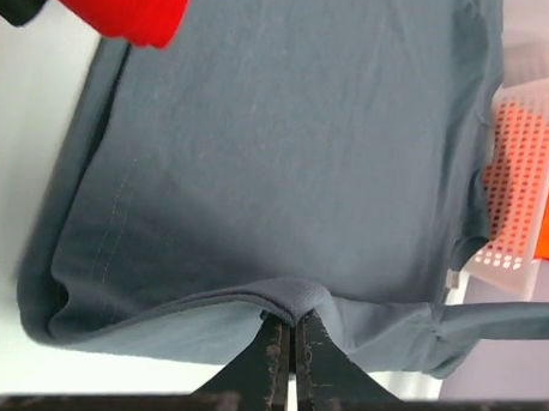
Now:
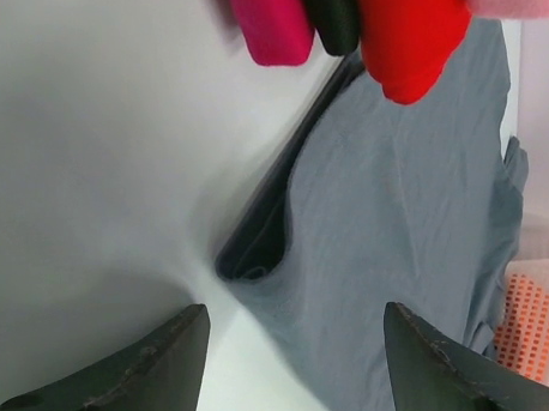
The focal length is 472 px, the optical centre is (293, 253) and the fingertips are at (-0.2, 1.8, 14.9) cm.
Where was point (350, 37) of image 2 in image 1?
out of view
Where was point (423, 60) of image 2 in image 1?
out of view
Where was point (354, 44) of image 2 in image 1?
[38, 3]
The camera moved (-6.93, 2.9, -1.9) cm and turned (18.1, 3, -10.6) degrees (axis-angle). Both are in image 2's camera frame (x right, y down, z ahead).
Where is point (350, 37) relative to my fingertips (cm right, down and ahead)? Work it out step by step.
In image 1: out of view, so can't triangulate
Depth ~ 13.0 cm
Right of the camera = (x - centre x) * depth / focal length = (350 - 293) * 13.0 / 472 = 1.6 cm
Down from the camera = (y - centre y) * depth / focal length = (37 - 253) * 13.0 / 472 = -5.9 cm
Offset = (right, down, depth) - fingertips = (1.6, -5.9, 13.0) - (-0.2, 1.8, 14.9) = (1.8, -7.7, -1.9) cm
Between the fingers? no
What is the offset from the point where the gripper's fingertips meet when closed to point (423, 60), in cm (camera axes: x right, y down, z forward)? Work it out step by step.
In image 1: out of view, so can't triangulate
Depth ~ 13.4 cm
Right of the camera = (x - centre x) * depth / focal length = (423 - 293) * 13.4 / 472 = 3.7 cm
Down from the camera = (y - centre y) * depth / focal length = (60 - 253) * 13.4 / 472 = -5.5 cm
Offset = (right, down, depth) - fingertips = (3.7, -5.5, 13.4) - (-0.2, 1.8, 14.9) = (3.9, -7.3, -1.5) cm
Between the fingers? no
